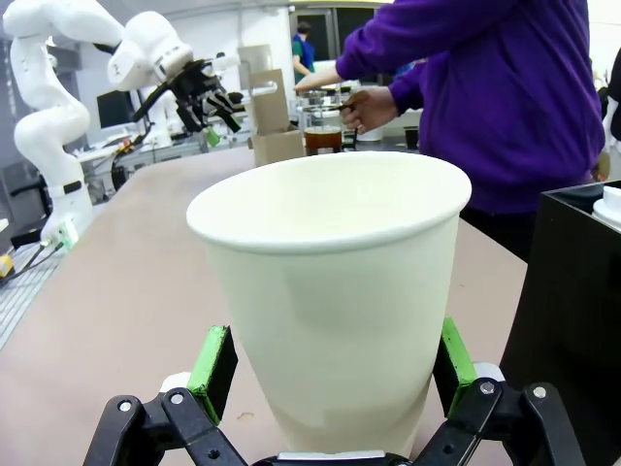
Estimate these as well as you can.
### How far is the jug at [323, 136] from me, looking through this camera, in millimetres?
741 millimetres

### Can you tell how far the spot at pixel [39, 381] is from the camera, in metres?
0.241 metres

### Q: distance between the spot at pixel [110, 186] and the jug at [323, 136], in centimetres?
214.8 centimetres

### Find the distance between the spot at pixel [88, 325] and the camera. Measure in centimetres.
31.6 centimetres

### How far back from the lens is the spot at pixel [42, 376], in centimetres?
24.7 centimetres

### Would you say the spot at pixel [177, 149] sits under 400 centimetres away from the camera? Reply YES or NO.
YES

